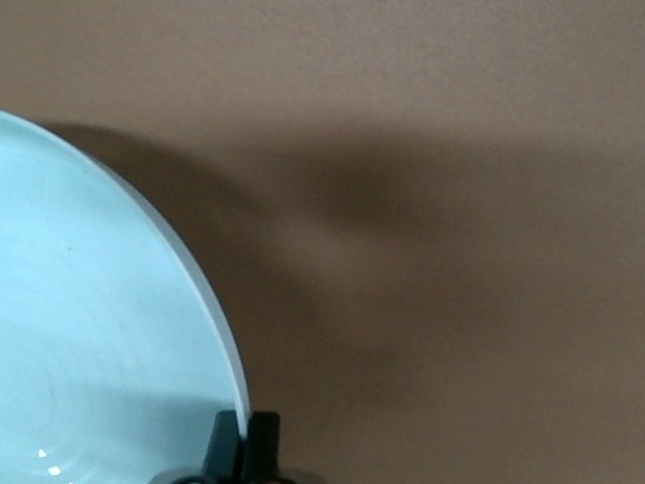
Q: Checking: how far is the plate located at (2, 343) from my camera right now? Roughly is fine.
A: 19 centimetres
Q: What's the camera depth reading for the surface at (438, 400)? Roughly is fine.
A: 22 centimetres
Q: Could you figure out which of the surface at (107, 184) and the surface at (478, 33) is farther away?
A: The surface at (478, 33)
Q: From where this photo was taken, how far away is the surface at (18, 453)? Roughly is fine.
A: 19 centimetres
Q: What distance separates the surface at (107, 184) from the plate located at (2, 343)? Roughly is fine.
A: 8 centimetres
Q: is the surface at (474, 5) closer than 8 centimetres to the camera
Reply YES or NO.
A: NO
